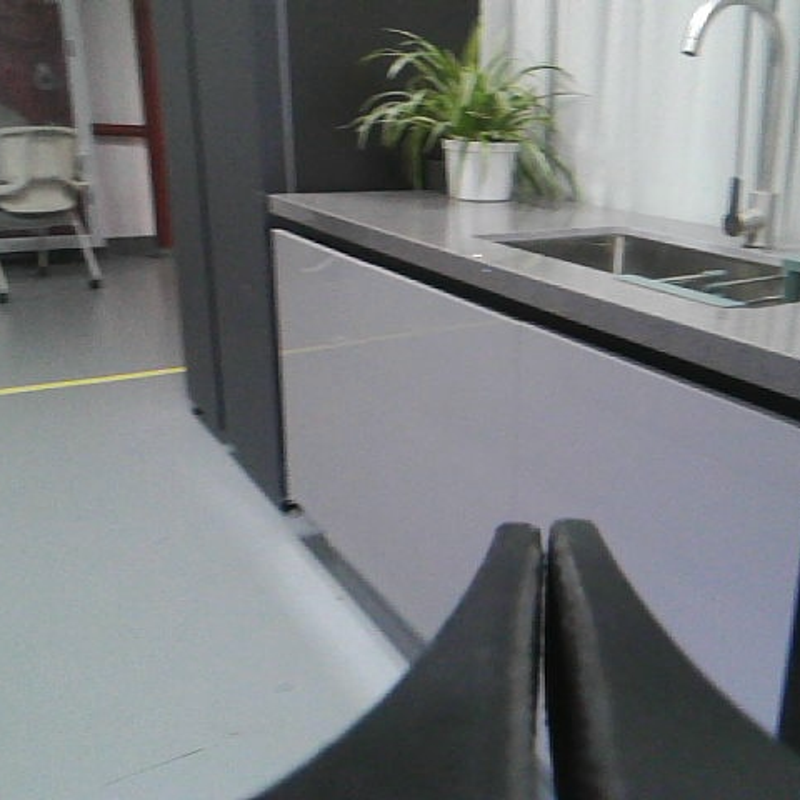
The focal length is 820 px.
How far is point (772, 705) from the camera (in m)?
0.882
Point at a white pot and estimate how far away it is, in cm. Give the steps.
Location: (479, 167)
Edges: (446, 169), (514, 172)
Size in pixels = √((514 - 446)² + (172 - 169)²) = 68 px
Physical size ≈ 15.9 cm
Distance = focal length · physical size / size in pixels = 820 · 15.9 / 68 = 191.7 cm
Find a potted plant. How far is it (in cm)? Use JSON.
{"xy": [469, 107], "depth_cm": 182.1}
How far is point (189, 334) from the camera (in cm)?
271.0
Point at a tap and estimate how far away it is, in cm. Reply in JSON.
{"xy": [754, 224], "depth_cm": 136.5}
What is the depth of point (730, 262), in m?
1.394
